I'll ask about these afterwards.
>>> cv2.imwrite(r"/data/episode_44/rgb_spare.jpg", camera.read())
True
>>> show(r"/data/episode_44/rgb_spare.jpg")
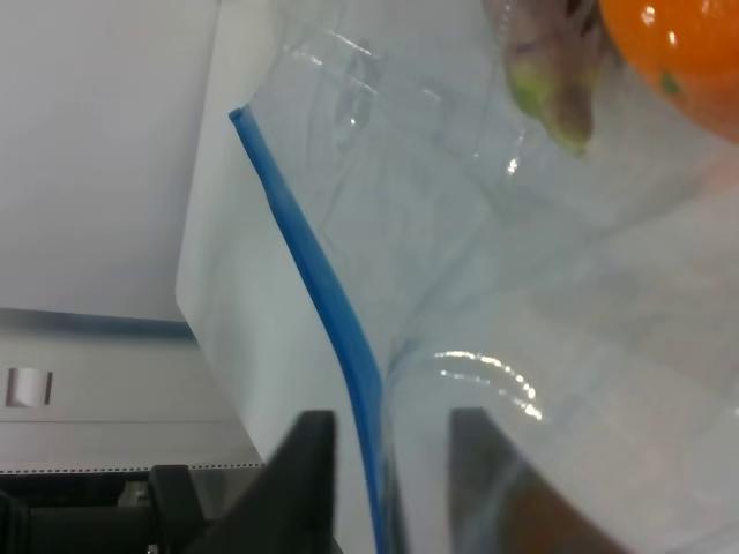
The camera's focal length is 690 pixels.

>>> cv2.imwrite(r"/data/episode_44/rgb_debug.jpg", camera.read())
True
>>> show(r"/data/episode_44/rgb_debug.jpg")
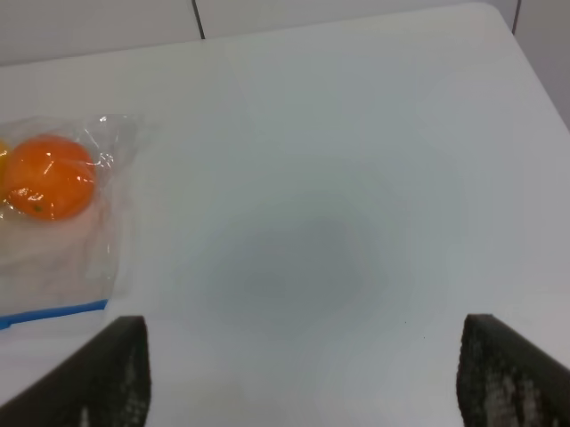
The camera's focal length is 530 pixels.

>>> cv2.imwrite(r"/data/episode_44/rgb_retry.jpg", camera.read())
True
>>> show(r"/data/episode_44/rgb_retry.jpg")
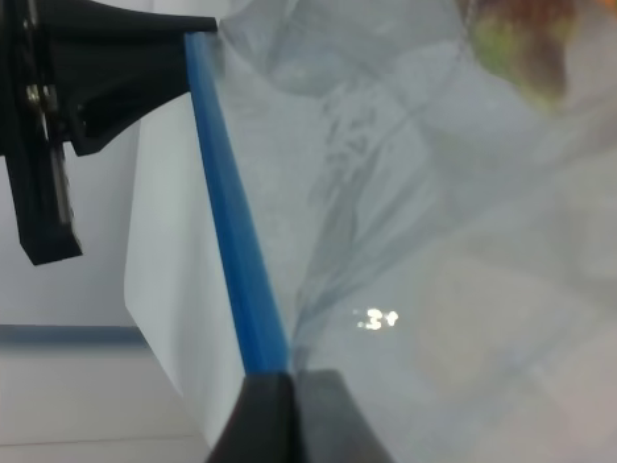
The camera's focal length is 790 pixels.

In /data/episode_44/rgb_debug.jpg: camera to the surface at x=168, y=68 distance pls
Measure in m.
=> 0.629
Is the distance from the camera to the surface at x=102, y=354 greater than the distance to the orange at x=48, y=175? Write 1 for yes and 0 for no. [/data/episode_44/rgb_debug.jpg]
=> 0
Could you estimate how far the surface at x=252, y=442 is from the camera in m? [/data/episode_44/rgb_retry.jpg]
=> 0.094
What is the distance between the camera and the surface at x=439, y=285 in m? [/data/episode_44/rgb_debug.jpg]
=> 0.413
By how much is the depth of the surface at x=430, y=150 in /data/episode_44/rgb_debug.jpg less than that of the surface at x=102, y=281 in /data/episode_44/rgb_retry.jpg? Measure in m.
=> 0.322
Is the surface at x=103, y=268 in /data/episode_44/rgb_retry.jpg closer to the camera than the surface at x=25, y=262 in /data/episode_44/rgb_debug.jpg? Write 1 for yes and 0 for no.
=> 0
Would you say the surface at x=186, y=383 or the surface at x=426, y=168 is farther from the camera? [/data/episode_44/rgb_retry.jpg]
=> surface at x=186, y=383
